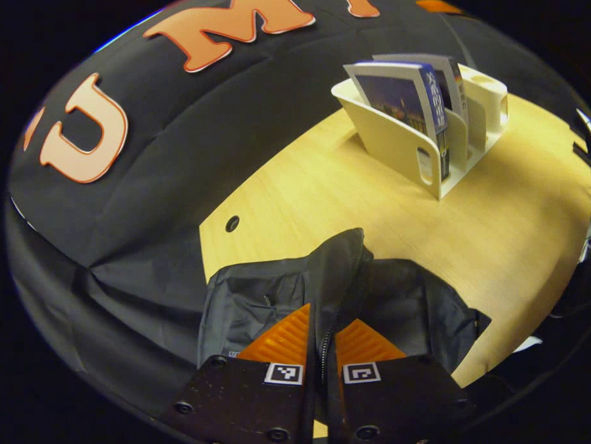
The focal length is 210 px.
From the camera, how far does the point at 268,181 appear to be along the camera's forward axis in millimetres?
569

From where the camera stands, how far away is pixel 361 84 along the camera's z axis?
0.254 m

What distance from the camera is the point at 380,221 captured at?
33.7cm

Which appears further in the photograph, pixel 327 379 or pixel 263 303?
pixel 263 303

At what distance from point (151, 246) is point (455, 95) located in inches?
37.03

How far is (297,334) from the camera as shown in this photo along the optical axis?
9.9cm

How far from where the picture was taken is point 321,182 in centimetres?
45.9

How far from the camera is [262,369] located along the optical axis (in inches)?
2.47

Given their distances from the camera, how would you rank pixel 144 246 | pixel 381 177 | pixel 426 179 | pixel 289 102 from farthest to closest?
pixel 144 246 → pixel 289 102 → pixel 381 177 → pixel 426 179

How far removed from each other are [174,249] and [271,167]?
1.640 ft

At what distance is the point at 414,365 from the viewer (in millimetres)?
54

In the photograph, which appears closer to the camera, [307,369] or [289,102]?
[307,369]

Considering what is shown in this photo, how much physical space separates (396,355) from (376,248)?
260 mm

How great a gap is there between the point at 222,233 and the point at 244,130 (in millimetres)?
332

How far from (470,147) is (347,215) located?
31.7cm

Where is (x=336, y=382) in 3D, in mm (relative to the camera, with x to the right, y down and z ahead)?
(15, 73, 57)

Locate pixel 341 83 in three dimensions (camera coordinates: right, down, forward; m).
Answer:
(0.081, -0.302, 0.303)

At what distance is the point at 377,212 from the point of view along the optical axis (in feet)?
1.143

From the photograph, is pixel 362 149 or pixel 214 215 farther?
pixel 214 215

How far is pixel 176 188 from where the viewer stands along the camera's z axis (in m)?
0.534

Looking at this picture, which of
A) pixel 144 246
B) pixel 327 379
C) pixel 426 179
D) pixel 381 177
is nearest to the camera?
pixel 327 379

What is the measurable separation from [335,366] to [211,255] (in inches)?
21.28

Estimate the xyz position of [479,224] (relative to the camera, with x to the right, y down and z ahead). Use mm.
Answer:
(296, 3, 234)
